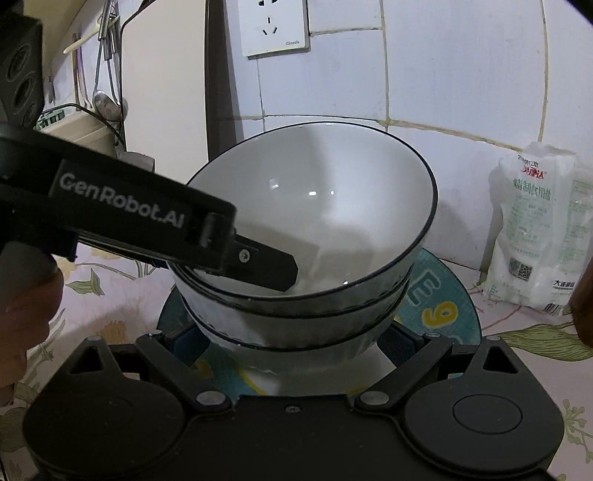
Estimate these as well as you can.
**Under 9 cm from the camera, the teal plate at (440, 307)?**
no

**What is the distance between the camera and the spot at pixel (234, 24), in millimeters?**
235 mm

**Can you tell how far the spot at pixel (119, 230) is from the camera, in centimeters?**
6.6 cm

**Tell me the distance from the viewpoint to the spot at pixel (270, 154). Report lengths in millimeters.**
145 mm

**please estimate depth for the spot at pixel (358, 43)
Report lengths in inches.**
7.6 in

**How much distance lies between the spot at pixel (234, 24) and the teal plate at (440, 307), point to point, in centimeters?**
35.8 cm

